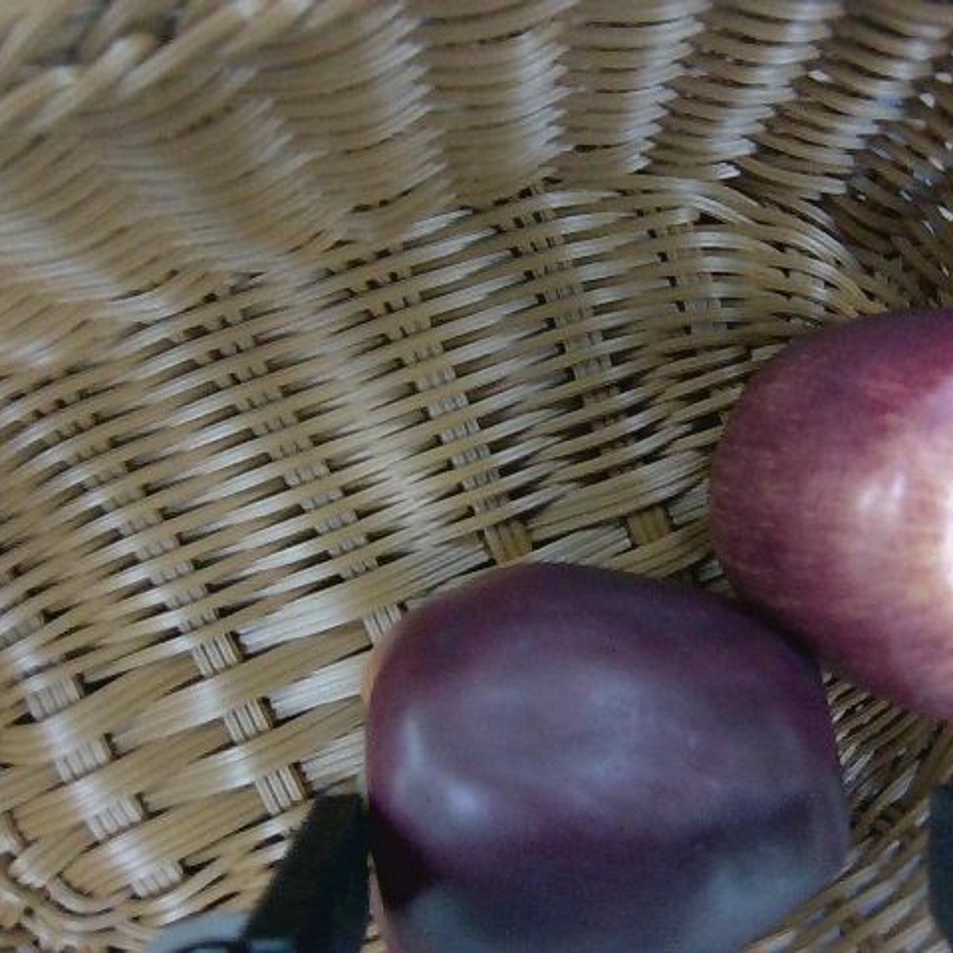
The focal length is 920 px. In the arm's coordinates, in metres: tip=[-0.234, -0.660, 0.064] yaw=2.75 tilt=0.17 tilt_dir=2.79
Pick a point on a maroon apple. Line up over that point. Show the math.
Maroon apple: at (602, 763)
Going straight down, the gripper lands at: (641, 808)
Offset right in the image ≈ -0.010 m
Offset up in the image ≈ 0.015 m
Image right, in the arm's axes = (cos(yaw), sin(yaw)) = (cos(2.75), sin(2.75)) = (-0.924, 0.382)
Image up, in the arm's axes = (-sin(yaw), cos(yaw)) = (-0.382, -0.924)
Move = offset right × image right + offset up × image up = -0.010 × (-0.924, 0.382) + 0.015 × (-0.382, -0.924) = (0.004, -0.018) m
Target = tip + move = (-0.234, -0.660) + (0.004, -0.018) = (-0.230, -0.678) m
Length of the move = √(0.004² + (-0.018)²) = 0.018 m
Already lined up (within 0.02 m)? 0.018 < 0.02, so yes
